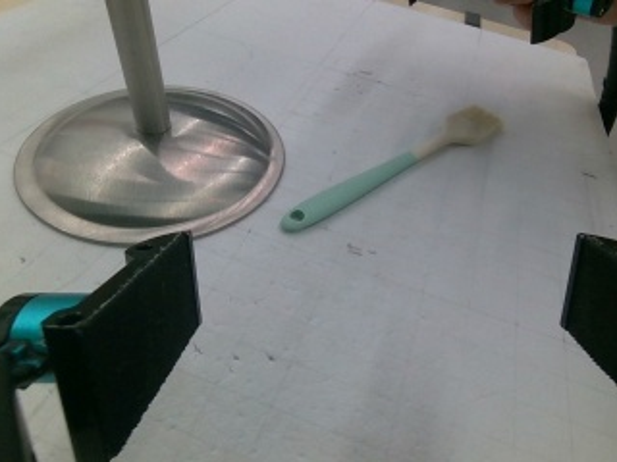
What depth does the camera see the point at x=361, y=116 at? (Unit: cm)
31
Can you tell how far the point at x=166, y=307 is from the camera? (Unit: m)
0.09
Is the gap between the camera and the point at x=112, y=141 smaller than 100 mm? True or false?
False
